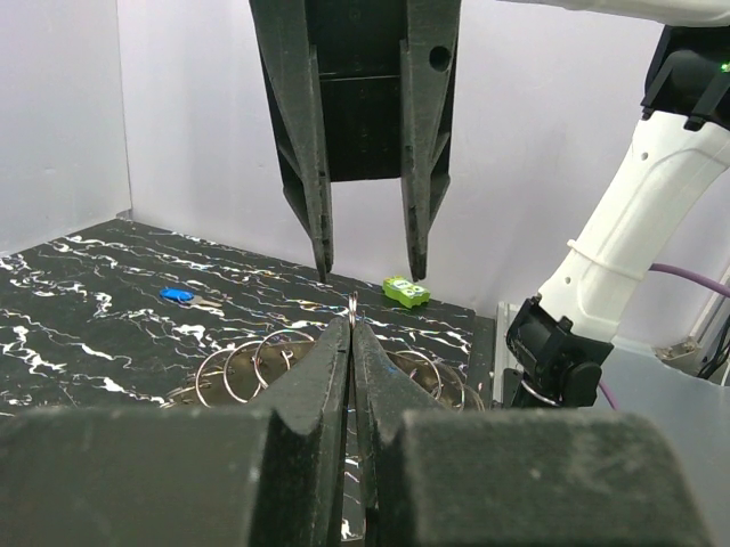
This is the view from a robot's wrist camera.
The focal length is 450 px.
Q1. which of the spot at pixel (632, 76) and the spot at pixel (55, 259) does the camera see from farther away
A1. the spot at pixel (55, 259)

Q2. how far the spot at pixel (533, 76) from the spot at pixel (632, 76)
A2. approx. 122 millimetres

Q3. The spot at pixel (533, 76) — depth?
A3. approx. 608 millimetres

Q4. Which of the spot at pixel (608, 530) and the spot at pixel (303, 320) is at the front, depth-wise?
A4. the spot at pixel (608, 530)

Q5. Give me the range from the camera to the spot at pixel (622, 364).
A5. approx. 645 millimetres

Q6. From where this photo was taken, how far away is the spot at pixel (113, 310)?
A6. approx. 590 millimetres

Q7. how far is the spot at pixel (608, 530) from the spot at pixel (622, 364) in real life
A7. approx. 727 millimetres

